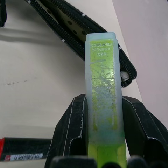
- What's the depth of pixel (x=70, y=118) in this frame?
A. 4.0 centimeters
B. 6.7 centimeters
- B
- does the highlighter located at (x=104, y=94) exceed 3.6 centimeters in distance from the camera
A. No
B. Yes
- B
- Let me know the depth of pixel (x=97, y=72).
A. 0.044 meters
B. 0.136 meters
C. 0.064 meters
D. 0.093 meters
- D
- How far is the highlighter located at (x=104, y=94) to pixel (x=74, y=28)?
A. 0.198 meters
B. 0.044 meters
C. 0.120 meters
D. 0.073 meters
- D
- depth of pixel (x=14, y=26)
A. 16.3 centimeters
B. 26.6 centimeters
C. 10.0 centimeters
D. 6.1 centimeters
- A
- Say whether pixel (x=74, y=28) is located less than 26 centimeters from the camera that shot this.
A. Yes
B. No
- A
